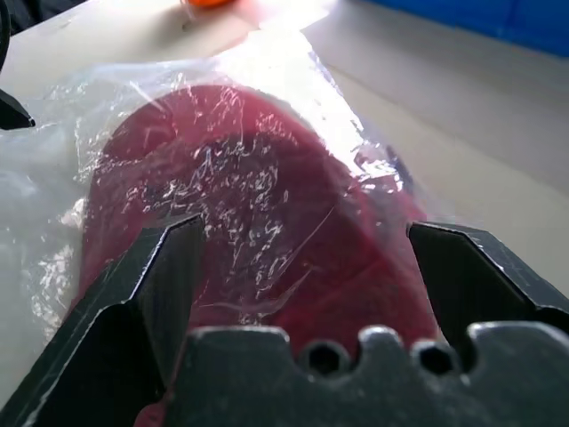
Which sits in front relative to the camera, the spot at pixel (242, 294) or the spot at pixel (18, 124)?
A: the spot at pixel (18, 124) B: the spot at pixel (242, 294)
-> B
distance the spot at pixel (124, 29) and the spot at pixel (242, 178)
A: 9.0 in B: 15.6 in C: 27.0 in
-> B
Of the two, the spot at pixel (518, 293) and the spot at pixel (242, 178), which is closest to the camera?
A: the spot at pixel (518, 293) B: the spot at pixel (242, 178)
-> A
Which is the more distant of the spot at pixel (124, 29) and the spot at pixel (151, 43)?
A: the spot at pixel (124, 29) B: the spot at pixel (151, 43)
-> A
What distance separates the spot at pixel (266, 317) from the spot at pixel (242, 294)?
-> 0.4 in
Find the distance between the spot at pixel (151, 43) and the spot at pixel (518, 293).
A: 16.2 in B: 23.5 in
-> A
